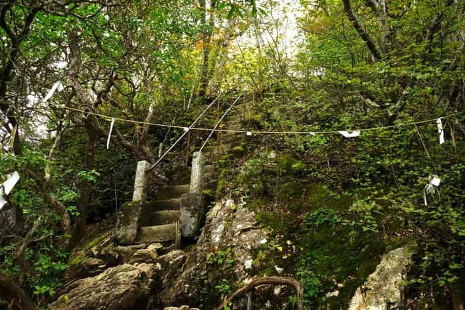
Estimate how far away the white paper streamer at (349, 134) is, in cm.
345.7
